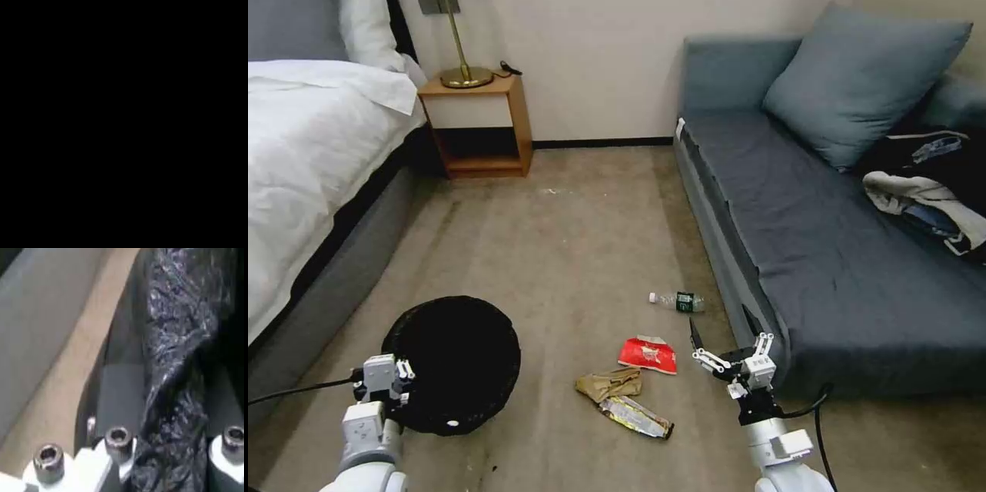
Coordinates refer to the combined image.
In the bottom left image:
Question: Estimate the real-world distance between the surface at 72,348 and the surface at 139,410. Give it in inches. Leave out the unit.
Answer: 27.2

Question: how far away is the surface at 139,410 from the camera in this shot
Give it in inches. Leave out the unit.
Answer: 4.4

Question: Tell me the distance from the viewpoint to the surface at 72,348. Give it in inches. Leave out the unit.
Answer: 31.1

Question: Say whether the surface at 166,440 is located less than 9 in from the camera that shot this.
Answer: yes

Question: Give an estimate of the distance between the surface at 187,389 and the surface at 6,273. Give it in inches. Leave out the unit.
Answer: 24.1

